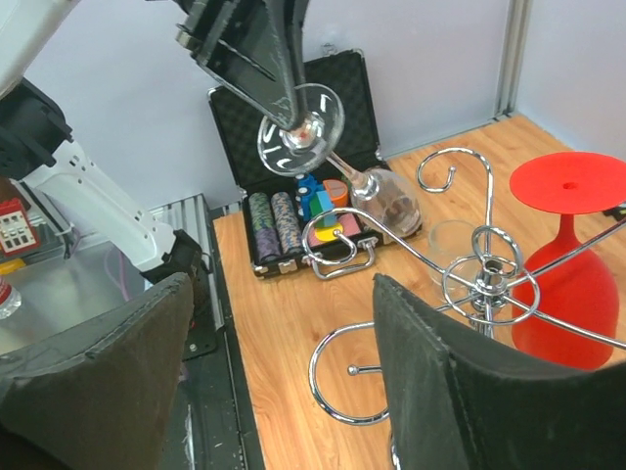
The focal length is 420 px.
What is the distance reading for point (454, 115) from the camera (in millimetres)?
973

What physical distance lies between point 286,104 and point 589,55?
2.315ft

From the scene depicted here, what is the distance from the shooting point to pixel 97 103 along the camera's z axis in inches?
29.11

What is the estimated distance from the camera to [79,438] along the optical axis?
7.4 centimetres

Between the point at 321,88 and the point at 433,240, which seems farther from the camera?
the point at 433,240

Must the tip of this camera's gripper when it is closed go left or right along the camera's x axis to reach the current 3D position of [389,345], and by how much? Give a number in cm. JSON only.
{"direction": "right", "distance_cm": 3.4}

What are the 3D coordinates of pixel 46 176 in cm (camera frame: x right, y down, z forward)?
(-31.1, -6.8, 47.4)

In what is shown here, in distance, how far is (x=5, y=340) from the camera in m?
0.722

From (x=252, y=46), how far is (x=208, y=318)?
0.487m

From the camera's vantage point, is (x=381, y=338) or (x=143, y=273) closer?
(x=381, y=338)

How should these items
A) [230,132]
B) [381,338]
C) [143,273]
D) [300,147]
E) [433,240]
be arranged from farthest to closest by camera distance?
[230,132] > [433,240] > [143,273] > [300,147] > [381,338]

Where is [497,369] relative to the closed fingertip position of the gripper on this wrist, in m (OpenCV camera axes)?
(0.040, 0.004, -0.083)

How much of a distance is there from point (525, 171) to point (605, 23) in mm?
571

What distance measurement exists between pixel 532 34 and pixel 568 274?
72.7 cm

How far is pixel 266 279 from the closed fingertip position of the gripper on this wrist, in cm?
58.2

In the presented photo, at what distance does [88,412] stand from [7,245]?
0.930 m

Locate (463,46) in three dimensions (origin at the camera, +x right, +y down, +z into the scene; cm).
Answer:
(30.8, -38.8, 87.0)

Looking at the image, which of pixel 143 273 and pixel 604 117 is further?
pixel 604 117

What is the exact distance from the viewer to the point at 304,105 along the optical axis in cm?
29.8

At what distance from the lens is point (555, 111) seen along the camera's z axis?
85.7 cm

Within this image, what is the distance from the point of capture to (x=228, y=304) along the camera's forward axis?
2.302 feet

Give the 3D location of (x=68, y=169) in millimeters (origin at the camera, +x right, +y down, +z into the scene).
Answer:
(-292, -78, 488)

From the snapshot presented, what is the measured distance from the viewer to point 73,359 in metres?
0.075

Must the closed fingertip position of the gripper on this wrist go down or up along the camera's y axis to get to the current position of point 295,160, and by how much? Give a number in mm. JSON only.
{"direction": "up", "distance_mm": 68}

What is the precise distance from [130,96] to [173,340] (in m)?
0.743

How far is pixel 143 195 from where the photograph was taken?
88.8 centimetres

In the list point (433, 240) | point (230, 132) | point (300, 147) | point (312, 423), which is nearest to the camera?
point (300, 147)
